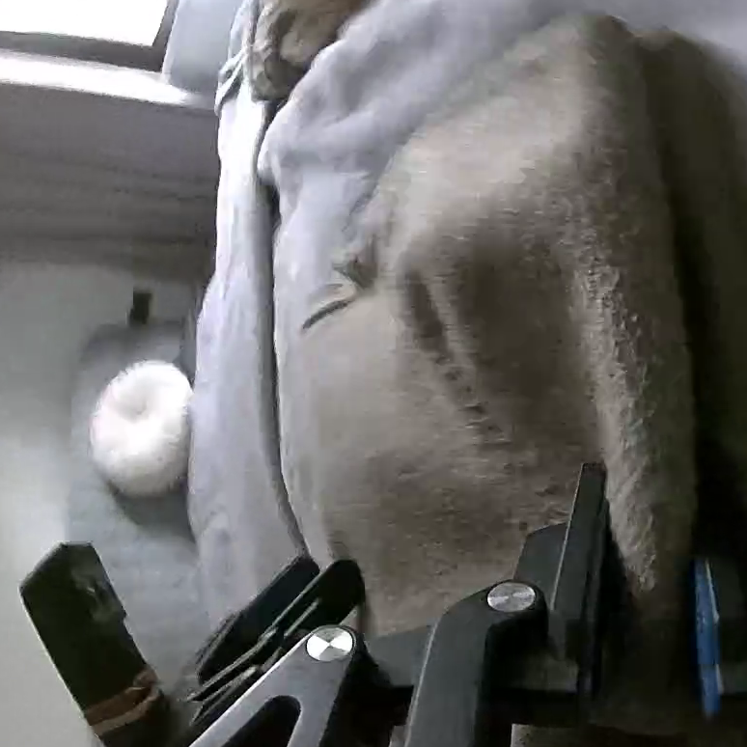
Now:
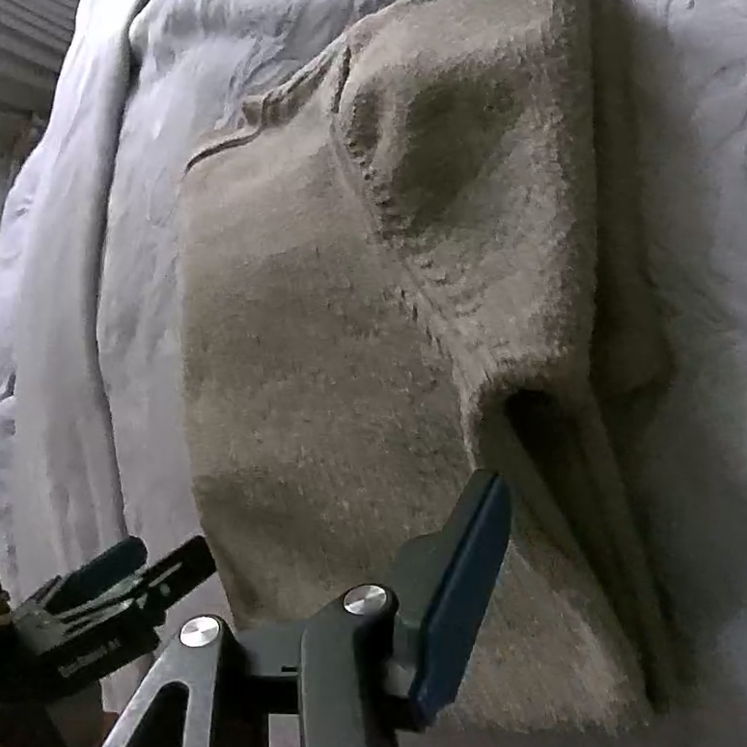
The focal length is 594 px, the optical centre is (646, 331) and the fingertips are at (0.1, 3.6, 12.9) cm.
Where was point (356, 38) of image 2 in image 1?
[400, 186]
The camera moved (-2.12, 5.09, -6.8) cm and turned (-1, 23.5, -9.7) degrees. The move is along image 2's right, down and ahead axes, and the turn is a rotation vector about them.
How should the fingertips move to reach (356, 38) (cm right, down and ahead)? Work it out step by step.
In image 1: (400, 186)
Lens distortion: too large to triangulate
Estimated depth ≈ 20.9 cm
Right of the camera ≈ -12.4 cm
Down from the camera ≈ -12.6 cm
Offset = (right, down, depth) - fingertips = (-12.4, -12.6, 20.9) - (0.1, 3.6, 12.9) = (-12.5, -16.2, 8.0) cm
Between the fingers? no
